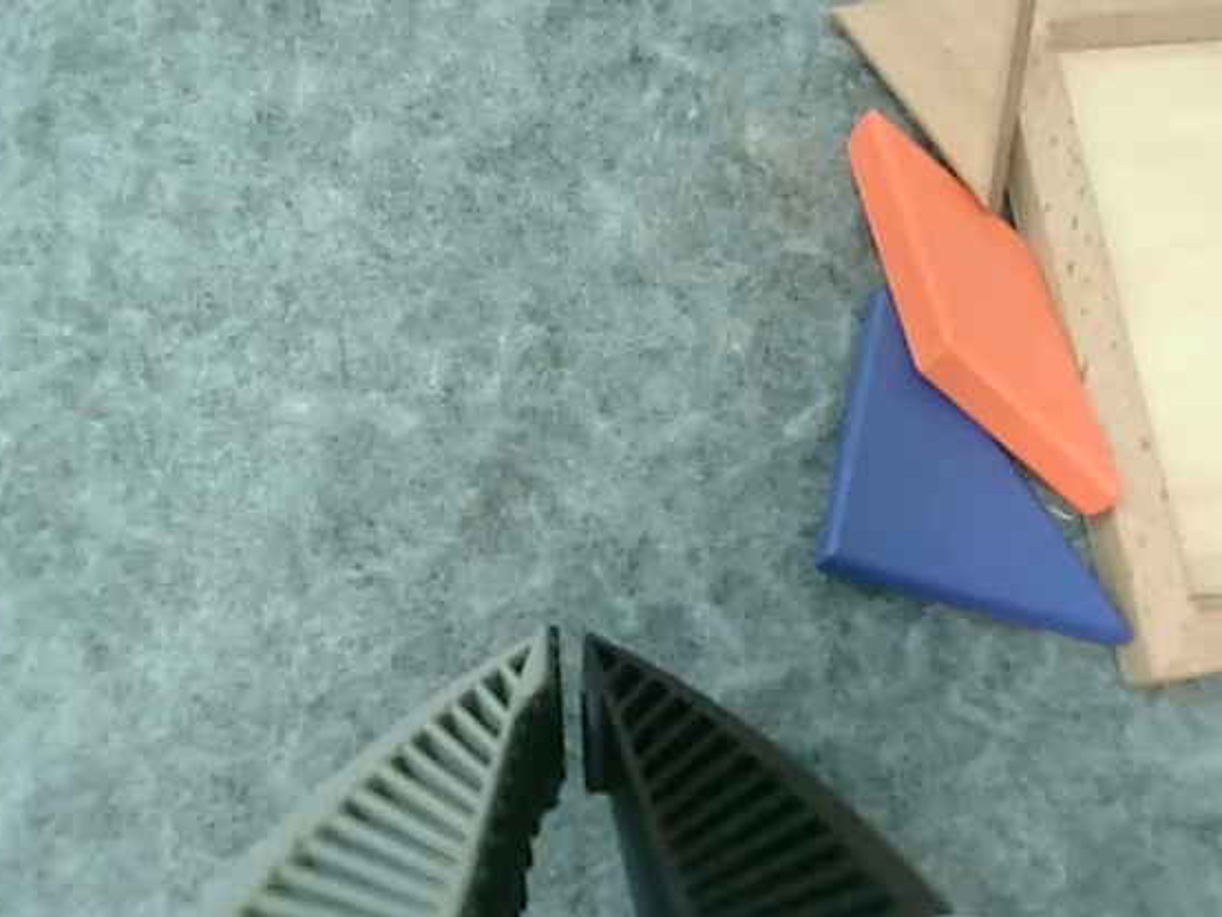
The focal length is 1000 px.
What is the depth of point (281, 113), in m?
0.152
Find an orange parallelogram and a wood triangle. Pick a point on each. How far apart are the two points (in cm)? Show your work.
Orange parallelogram: pixel (991, 343), depth ~ 14.4 cm
Wood triangle: pixel (951, 56), depth ~ 16.1 cm
Difference in the image plane ~ 4.9 cm
Depth difference = 16.1 - 14.4 = 1.7 cm
Total distance = sqrt(difference in the image plane**2 + depth difference**2) = sqrt(4.9**2 + 1.7**2) = 5.2 cm
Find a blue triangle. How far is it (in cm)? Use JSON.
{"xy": [935, 518], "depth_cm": 14.2}
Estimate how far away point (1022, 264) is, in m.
0.156
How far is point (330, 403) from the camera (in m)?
0.144
